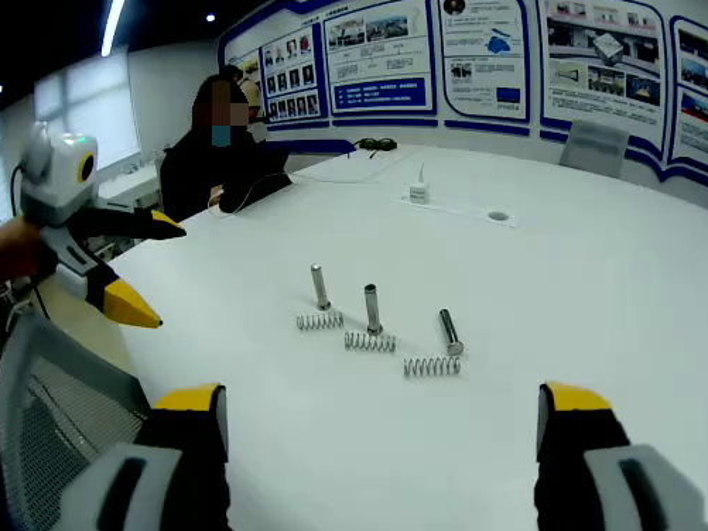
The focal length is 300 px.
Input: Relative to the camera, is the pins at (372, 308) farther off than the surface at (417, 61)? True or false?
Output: false
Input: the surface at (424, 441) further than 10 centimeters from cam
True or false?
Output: true
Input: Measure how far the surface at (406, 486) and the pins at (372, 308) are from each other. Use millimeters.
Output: 171 millimeters
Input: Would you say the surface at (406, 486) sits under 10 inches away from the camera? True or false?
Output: true
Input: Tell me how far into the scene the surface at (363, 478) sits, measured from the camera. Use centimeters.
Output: 17.8 centimeters
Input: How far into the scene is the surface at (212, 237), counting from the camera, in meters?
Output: 0.583 meters
